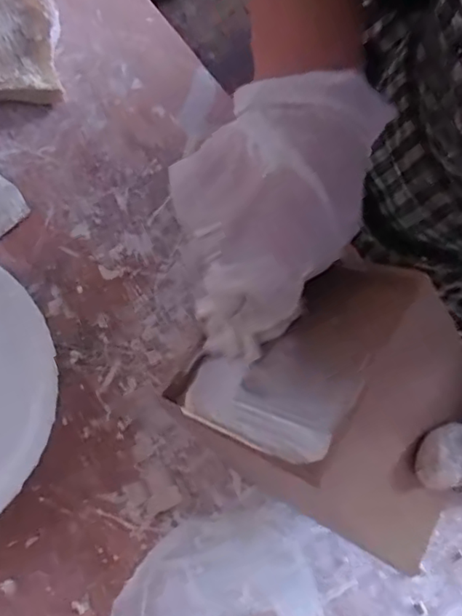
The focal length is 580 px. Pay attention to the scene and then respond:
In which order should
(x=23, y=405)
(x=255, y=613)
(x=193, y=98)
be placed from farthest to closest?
(x=193, y=98) > (x=255, y=613) > (x=23, y=405)

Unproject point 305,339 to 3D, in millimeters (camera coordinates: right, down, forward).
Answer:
(37, 14, 310)

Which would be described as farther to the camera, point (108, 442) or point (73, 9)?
point (73, 9)

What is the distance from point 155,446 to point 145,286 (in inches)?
4.33

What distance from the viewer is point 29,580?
366 millimetres

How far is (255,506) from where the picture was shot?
1.299ft

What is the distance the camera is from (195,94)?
1.526 ft

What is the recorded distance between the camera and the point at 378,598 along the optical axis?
1.292 feet

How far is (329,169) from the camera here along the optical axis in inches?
10.53

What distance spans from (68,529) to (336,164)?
0.276m

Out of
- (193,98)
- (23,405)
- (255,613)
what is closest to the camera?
(23,405)

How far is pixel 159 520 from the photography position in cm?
38.6

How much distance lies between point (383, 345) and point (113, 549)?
217mm

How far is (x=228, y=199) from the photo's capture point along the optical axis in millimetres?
270

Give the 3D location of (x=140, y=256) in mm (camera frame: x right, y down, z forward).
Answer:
(-68, -39, 426)

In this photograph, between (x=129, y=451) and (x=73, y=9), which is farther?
(x=73, y=9)

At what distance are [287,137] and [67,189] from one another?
226mm

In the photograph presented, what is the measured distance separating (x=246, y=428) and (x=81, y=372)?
0.483 feet

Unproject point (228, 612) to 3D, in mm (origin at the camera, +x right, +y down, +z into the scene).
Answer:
(-4, 180, 381)

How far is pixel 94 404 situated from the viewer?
394mm

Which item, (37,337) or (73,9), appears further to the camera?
(73,9)

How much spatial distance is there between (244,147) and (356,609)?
289 millimetres

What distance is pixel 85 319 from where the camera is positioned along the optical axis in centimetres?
40.8
